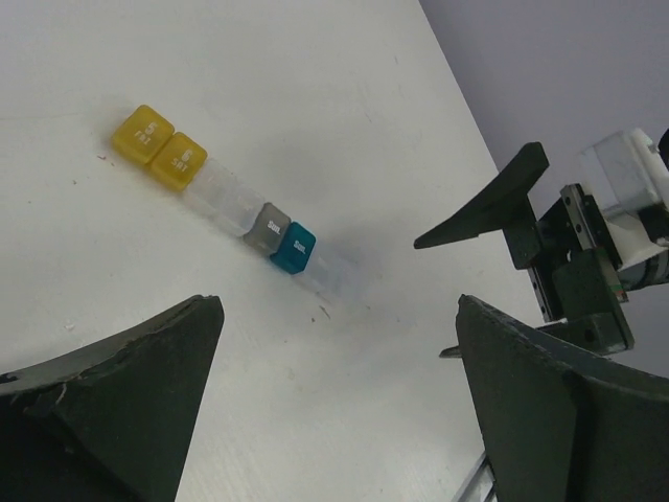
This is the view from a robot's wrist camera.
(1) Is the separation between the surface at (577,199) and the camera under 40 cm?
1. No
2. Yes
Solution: 2
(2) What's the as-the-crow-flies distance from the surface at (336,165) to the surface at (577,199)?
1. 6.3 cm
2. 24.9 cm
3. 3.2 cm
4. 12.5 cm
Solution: 2
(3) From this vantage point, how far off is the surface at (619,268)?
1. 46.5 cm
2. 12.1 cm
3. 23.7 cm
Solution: 3
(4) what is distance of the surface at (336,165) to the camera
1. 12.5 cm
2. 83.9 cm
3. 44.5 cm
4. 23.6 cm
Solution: 3
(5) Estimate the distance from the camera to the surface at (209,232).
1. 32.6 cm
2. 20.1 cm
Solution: 1
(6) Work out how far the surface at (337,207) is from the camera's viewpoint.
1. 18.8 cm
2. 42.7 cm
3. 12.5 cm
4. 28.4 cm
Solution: 2
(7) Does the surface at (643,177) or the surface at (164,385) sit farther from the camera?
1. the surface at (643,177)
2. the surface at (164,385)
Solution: 1
